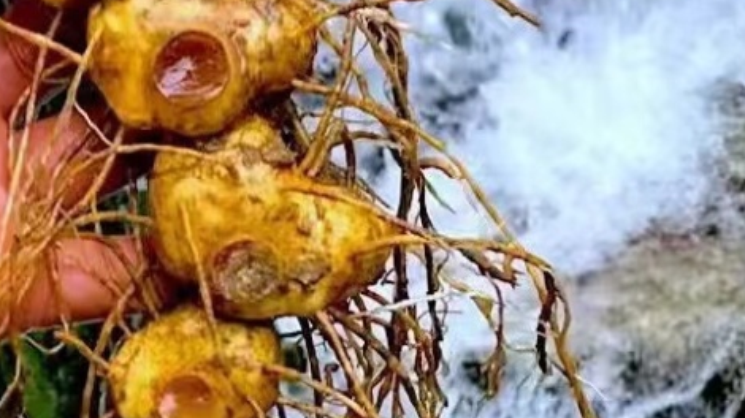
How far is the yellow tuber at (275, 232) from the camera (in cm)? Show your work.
Endpoints: (158, 150), (351, 296)
Actual size ≈ 4.6 cm
Size in the image = sqrt((351 - 158)^2 + (296 - 150)^2) = 242 px
Focal length ≈ 1590 px
Distance from the camera = focal length * actual size / size in the image = 1590 * 4.6 / 242 = 30.2 cm
